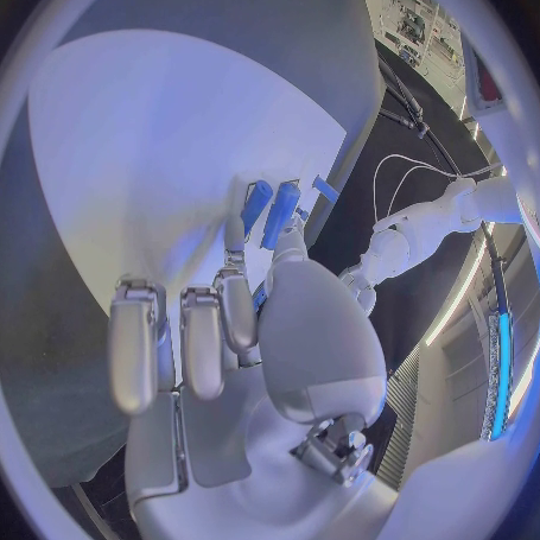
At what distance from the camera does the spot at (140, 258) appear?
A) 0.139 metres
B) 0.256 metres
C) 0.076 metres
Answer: C)
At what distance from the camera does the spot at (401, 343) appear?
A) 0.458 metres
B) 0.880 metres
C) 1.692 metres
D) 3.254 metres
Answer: B)
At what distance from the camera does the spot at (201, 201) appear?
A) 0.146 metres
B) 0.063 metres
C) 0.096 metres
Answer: C)
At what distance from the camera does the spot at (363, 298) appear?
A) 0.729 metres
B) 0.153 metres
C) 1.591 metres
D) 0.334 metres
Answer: D)
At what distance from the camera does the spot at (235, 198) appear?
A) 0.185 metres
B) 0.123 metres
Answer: B)
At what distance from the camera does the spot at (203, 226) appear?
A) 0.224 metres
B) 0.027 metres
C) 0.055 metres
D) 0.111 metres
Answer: D)
